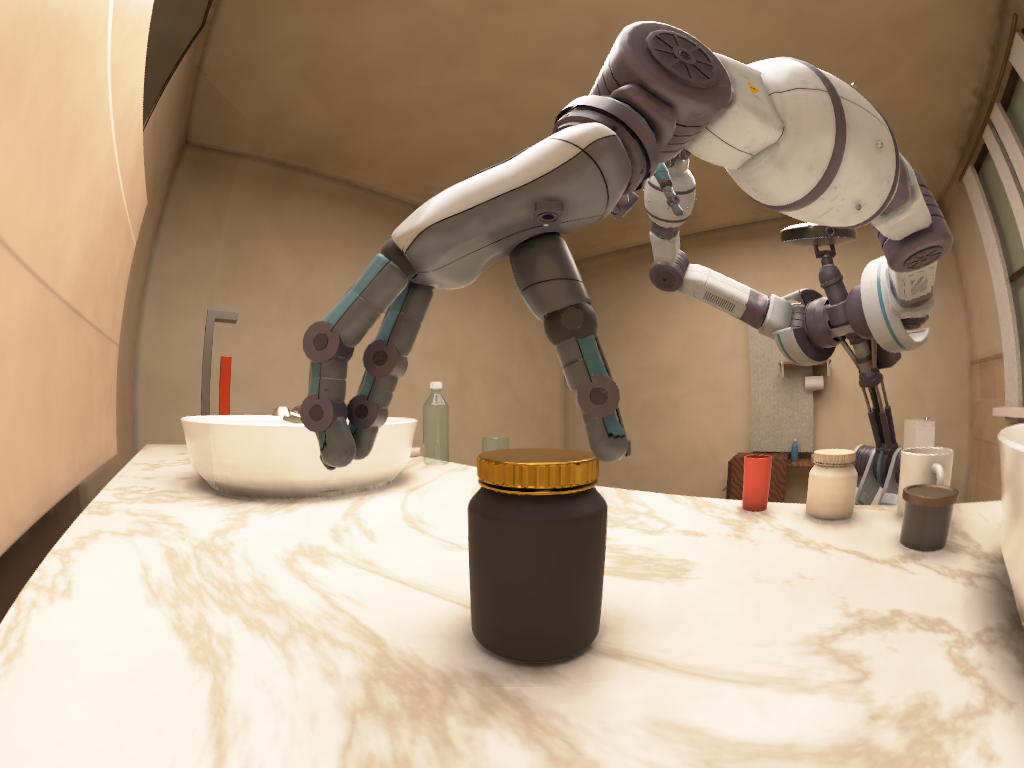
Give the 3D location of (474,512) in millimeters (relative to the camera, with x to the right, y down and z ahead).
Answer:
(-22, 76, 218)

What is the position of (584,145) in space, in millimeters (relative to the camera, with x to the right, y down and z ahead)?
(35, -115, 160)

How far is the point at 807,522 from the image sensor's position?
38.1 centimetres

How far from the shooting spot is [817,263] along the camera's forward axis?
2.488 metres

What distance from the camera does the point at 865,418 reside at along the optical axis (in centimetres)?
219.7

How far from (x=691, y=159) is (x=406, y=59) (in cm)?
191.9

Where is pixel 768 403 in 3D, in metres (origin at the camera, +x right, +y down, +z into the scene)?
(2.138, 0.163, 2.728)

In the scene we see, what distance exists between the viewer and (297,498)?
558 mm

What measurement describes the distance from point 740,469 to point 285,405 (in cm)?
335.6

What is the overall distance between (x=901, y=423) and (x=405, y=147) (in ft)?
13.967

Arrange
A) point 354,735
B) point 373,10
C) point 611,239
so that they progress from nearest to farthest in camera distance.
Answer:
point 354,735
point 373,10
point 611,239

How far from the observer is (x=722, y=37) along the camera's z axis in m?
1.076

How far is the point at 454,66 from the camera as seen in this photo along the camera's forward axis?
1456 millimetres

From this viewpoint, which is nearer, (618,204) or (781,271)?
(618,204)

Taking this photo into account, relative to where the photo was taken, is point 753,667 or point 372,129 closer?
point 753,667

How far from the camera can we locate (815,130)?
162mm

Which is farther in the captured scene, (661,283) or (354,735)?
(661,283)

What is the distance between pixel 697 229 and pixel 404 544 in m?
3.796

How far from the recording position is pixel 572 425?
4.255m

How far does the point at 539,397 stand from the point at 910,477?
3.740m

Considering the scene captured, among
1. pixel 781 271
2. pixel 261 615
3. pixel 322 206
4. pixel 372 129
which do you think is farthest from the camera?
pixel 781 271

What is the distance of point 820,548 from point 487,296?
134.91 inches

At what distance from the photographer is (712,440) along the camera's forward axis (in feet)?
10.396
